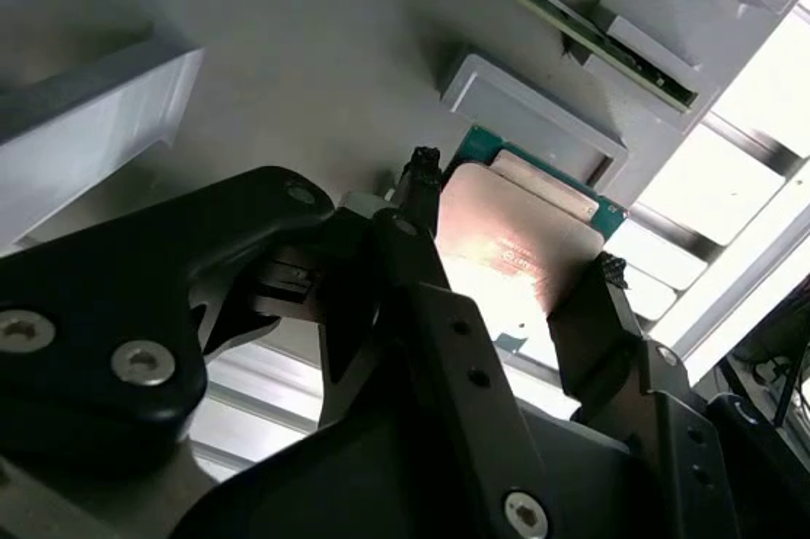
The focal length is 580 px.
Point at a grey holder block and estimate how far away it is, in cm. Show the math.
Position in the image: (484, 93)
Opposite edges: (452, 74), (617, 173)
Size in the image = √((617 − 452)² + (173 − 74)²) = 192 px
Real size ≈ 5.8 cm
Distance = focal length × real size / size in the image = 580 × 5.8 / 192 = 17.5 cm
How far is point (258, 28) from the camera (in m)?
0.167
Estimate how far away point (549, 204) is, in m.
0.137
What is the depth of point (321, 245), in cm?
10.4
